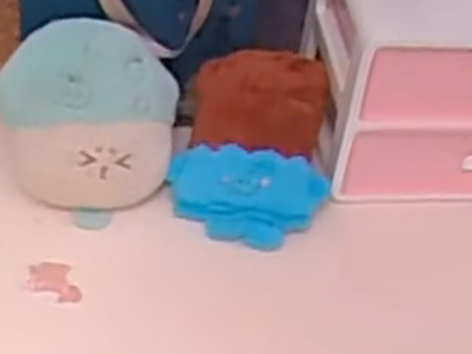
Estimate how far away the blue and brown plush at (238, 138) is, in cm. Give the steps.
Endpoints: (254, 49), (254, 249)
Real size ≈ 23.0 cm
Apparent size = 249 − 49 = 200 px
Focal length ≈ 1040 px
Depth = focal length × real size ÷ apparent size = 1040 × 23.0 ÷ 200 = 119.6 cm
